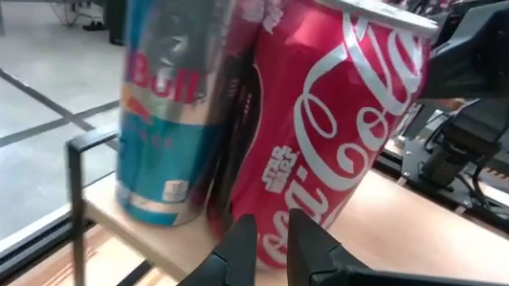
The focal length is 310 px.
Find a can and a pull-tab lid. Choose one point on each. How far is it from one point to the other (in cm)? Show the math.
Can: at (333, 86), depth ~ 10.5 cm
Pull-tab lid: at (384, 17), depth ~ 9.8 cm
Difference across the image ~ 2.5 cm
Depth difference = 10.5 - 9.8 = 0.7 cm
Distance = sqrt(difference across the image**2 + depth difference**2) = sqrt(2.5**2 + 0.7**2) = 2.6 cm
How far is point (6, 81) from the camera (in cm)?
209.3
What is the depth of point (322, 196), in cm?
12.6
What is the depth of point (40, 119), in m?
1.874
